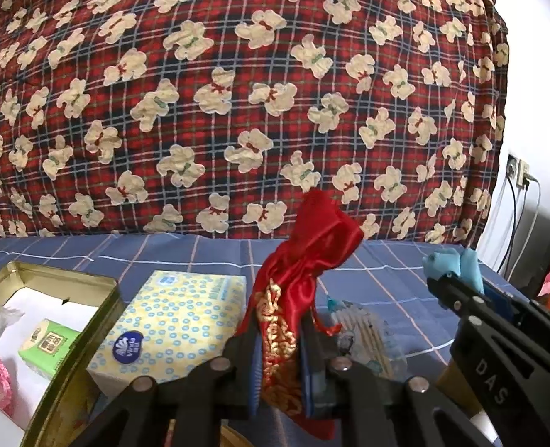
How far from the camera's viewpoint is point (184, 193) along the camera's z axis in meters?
0.393

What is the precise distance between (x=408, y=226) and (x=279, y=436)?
1.621ft

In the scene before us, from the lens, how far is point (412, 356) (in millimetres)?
200

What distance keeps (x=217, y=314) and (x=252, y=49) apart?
0.364 metres

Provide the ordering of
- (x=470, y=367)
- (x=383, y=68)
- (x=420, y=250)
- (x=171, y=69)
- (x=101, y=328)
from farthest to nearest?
1. (x=420, y=250)
2. (x=383, y=68)
3. (x=171, y=69)
4. (x=101, y=328)
5. (x=470, y=367)

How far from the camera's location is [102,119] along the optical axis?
30.8cm

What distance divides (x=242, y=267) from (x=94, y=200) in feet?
0.947

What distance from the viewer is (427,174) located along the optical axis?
45.5 centimetres

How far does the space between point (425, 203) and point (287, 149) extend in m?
0.326

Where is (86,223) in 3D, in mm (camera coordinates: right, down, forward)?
(-346, -11, 373)

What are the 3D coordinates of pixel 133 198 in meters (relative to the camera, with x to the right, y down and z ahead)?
(-0.234, -0.047, 0.375)

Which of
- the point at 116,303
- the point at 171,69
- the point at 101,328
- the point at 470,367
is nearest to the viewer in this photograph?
the point at 470,367

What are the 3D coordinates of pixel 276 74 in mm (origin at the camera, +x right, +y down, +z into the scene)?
(1, -233, 348)

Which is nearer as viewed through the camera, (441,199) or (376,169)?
(376,169)

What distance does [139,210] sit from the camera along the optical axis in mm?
387

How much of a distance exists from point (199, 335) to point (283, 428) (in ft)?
0.287

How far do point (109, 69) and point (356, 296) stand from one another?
1.632 ft

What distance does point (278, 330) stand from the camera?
0.296 feet

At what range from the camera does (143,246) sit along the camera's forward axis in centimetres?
36.5

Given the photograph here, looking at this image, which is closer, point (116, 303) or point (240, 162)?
point (116, 303)

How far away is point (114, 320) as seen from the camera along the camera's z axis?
172 millimetres

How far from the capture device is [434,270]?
13.0cm

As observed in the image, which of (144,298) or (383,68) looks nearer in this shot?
(144,298)
